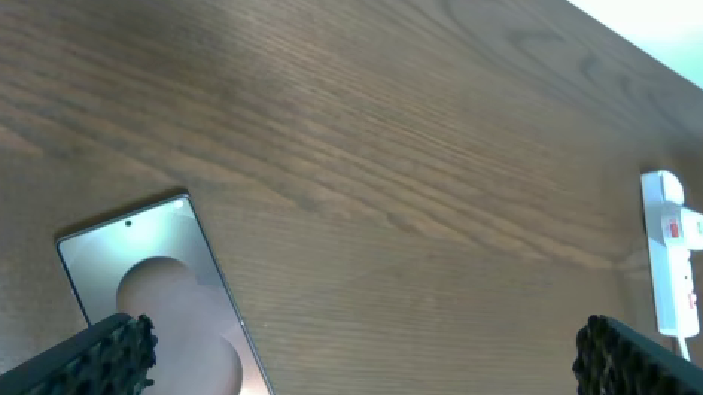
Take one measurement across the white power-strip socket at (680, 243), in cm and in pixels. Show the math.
True size ~ 20.3 cm
Opposite edges: (672, 172), (691, 335)
Size in pixels = sqrt((691 - 672)**2 + (335 - 172)**2) = 164 px
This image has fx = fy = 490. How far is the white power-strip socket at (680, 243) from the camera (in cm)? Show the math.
Distance from the camera = focal length * true size / size in pixels = 490 * 20.3 / 164 = 60.7 cm
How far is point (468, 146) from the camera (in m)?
0.469
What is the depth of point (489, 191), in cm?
47.1
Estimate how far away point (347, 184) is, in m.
0.382
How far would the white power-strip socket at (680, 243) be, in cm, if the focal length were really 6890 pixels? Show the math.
Distance from the camera = focal length * true size / size in pixels = 6890 * 20.3 / 164 = 852.8 cm
